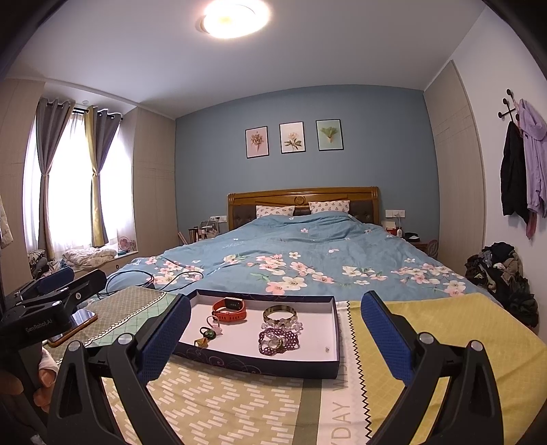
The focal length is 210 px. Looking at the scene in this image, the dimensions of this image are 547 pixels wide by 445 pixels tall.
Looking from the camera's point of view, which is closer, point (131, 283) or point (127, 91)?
point (131, 283)

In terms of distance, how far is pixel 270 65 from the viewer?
5.576 feet

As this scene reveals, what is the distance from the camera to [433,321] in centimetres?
27.3

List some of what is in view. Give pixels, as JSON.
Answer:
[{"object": "cloth", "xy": [341, 424]}]

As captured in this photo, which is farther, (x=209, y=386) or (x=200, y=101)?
(x=200, y=101)

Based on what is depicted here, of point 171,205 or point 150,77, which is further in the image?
point 171,205

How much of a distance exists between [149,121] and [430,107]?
12.188 feet

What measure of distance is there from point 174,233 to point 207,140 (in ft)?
4.718

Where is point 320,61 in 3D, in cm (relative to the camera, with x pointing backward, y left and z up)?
(-160.6, -48.1, 185.6)

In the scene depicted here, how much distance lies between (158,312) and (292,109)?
2630mm

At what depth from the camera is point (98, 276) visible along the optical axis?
13.2 centimetres

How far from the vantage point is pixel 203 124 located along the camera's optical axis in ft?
8.586

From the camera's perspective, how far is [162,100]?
80.61 inches

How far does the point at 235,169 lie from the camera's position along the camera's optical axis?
2.594 meters

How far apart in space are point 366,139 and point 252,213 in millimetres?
1644

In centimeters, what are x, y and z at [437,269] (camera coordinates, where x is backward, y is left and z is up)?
(-71.2, -71.8, -14.4)

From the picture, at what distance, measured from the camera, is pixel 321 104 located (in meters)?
2.181

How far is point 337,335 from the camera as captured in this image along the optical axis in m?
0.266
